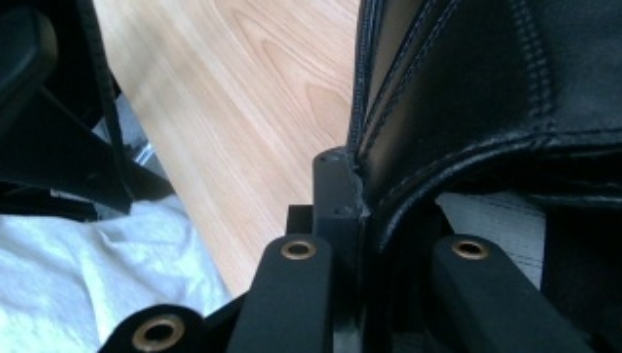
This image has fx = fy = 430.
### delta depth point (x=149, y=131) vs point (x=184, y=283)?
Approx. 5.9 cm.

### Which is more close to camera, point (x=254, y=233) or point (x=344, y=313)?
Point (x=344, y=313).

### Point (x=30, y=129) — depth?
Approx. 37.0 cm.

